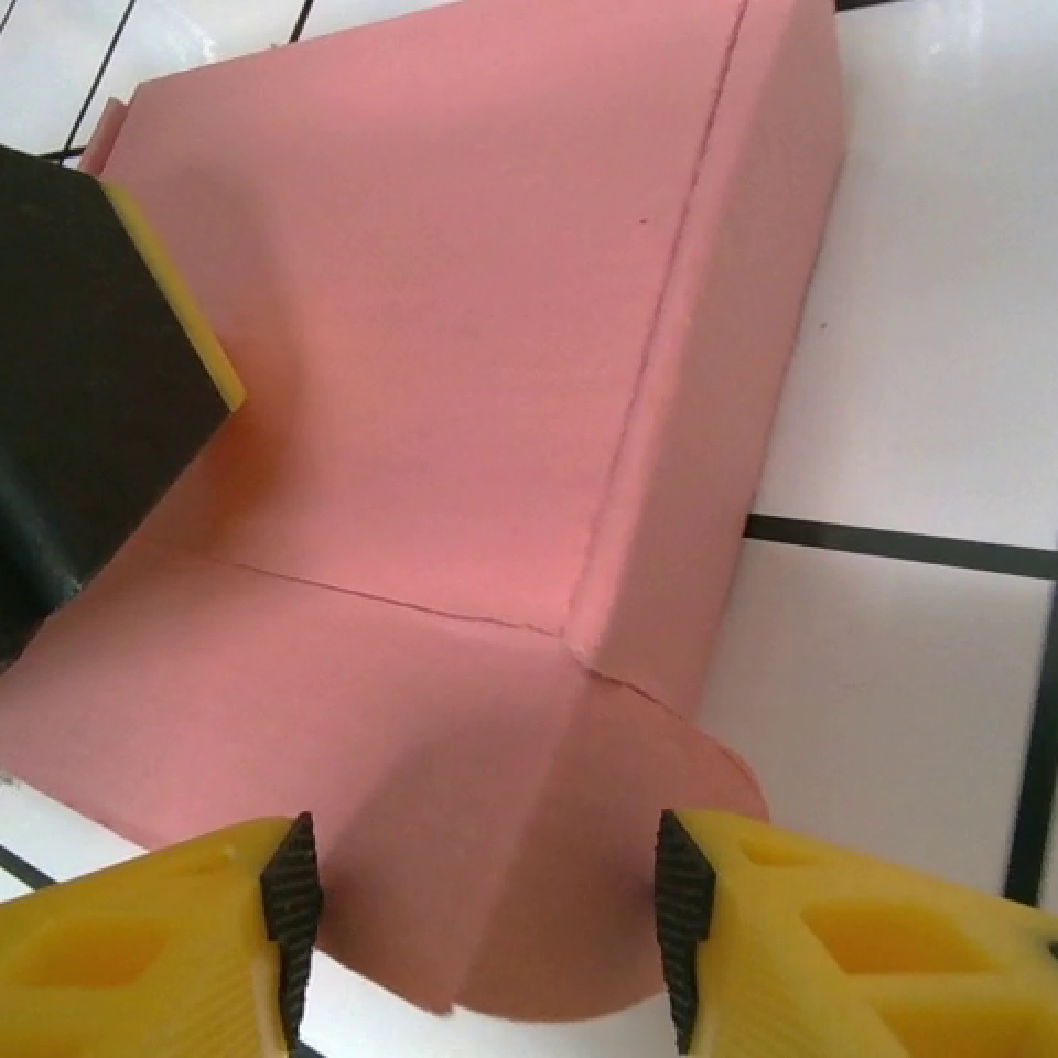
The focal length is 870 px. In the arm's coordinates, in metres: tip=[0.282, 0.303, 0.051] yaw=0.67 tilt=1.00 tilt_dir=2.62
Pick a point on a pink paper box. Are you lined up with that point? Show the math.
Pink paper box: pixel (494, 243)
Going straight down, the gripper lands at: (486, 859)
Error right in the picture ≈ 0.006 m
Error up in the picture ≈ 0.080 m
Picture right, in the arm's axes = (cos(yaw), sin(yaw)) = (cos(0.67), sin(0.67)) = (0.784, 0.621)
Picture up, in the arm's axes = (-sin(yaw), cos(yaw)) = (-0.621, 0.784)
Move = error right × picture right + error up × picture up = 0.006 × (0.784, 0.621) + 0.080 × (-0.621, 0.784) = (-0.045, 0.066) m
Target = tip + move = (0.282, 0.303) + (-0.045, 0.066) = (0.237, 0.369) m
Length of the move = √((-0.045)² + 0.066²) = 0.080 m
Lined up (within 0.02 m)? 0.080 ≥ 0.02, so no
